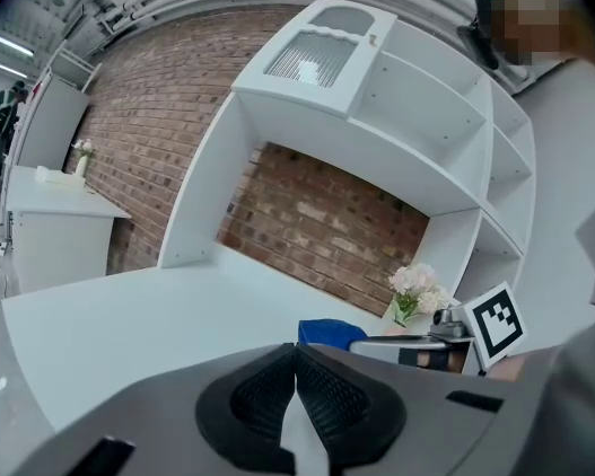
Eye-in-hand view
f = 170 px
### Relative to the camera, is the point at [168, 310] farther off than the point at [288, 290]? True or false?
false

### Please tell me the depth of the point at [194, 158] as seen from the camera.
36.7 centimeters

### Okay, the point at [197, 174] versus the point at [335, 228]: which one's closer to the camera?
the point at [197, 174]

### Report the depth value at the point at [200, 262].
54.6 centimeters

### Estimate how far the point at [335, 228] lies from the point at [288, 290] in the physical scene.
29.2 centimeters

